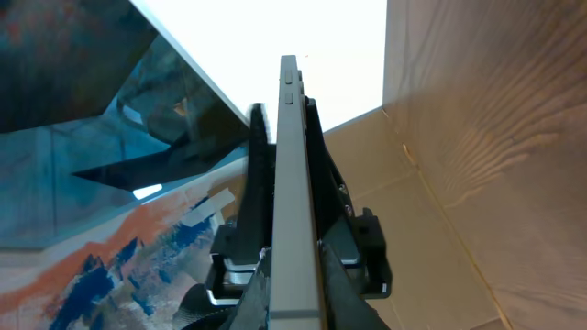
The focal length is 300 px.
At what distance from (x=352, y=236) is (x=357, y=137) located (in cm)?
76.7

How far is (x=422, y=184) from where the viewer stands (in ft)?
2.58

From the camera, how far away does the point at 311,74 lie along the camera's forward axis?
642 millimetres

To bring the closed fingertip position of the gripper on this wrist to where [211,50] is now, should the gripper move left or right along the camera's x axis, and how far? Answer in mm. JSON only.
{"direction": "left", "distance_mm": 136}

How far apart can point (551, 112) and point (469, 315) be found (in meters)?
0.58

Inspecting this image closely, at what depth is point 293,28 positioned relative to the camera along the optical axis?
51.5 cm

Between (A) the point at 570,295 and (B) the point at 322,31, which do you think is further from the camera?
(B) the point at 322,31

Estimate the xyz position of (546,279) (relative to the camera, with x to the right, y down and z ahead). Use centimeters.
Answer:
(36.2, 16.4, 41.9)

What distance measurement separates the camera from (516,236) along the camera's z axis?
44.5cm

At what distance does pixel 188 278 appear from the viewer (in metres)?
0.82

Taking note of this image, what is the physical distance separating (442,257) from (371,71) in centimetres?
47.9

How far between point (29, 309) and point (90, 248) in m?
0.23

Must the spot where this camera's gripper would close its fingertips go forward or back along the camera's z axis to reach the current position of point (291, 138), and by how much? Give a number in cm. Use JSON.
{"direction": "forward", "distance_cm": 2.0}

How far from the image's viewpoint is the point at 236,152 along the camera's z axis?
895 millimetres

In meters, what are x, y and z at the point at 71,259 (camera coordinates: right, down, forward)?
(-0.689, 0.302, 0.924)

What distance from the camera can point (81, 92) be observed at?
55.2cm

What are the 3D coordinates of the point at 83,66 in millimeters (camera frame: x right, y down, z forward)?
(-357, -168, 508)

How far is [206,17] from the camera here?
45.0 centimetres

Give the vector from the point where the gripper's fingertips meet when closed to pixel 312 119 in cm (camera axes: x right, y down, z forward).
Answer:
(1.0, -5.5, 4.0)

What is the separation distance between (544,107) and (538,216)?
163mm

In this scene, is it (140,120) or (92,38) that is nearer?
(92,38)

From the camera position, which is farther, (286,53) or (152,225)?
(152,225)

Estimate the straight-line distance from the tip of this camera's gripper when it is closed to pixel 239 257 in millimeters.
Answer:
46

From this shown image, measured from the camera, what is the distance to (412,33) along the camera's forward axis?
483 mm

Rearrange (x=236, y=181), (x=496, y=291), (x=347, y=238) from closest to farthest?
(x=347, y=238) < (x=496, y=291) < (x=236, y=181)

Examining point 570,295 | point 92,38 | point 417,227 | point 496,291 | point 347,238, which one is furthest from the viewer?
point 417,227

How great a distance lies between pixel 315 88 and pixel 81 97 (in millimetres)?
478
